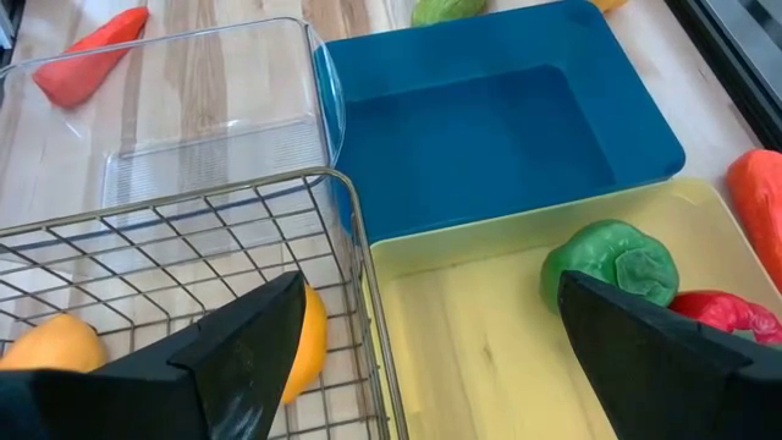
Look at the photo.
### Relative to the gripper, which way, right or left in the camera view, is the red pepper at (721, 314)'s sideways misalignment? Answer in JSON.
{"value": "right"}

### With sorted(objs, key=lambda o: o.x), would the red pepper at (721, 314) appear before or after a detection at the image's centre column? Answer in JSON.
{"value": "after"}

